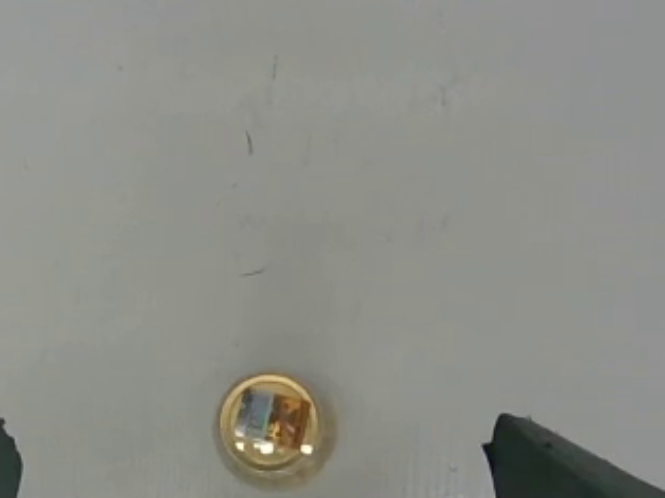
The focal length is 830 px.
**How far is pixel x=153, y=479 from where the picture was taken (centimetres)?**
37.8cm.

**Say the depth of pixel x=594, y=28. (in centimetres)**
44.8cm.

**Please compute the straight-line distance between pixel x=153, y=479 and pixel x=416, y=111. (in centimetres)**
22.5cm.

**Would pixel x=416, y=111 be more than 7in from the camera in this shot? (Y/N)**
Y.

